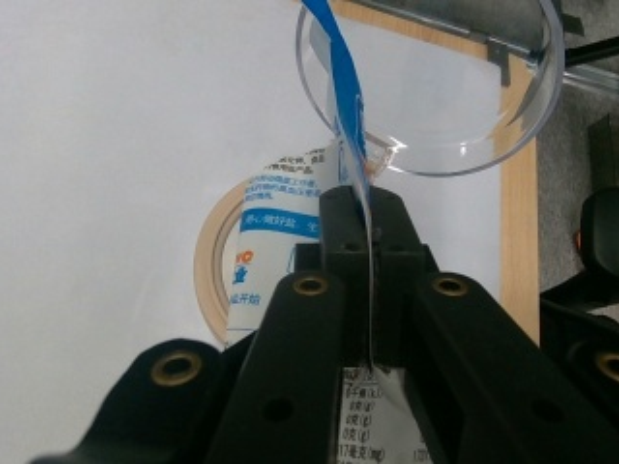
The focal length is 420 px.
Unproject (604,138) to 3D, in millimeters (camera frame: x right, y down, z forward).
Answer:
(898, -286, 1228)

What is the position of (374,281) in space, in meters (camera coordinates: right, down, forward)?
(0.014, 0.010, 0.087)

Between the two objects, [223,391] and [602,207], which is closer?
[223,391]

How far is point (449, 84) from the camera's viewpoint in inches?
12.63

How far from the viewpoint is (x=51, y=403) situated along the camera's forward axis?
209 mm

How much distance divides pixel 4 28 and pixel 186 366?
0.298 metres

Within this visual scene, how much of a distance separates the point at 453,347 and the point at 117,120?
25.5cm

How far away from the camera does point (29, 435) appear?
0.204m

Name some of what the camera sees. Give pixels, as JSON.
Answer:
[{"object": "tan ring", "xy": [209, 261]}, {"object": "thin blue-and-white film strip", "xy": [345, 95]}]

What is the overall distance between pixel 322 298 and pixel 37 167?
23.2 centimetres

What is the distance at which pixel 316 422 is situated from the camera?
0.163 feet

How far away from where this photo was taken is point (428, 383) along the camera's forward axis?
0.071 meters

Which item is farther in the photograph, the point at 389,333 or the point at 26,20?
the point at 26,20

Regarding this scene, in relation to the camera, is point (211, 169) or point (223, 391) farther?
point (211, 169)

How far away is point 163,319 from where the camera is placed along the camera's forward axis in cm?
23.0

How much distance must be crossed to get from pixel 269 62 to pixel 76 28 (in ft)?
0.403

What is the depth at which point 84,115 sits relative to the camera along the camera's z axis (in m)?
0.256

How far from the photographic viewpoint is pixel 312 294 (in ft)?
0.252
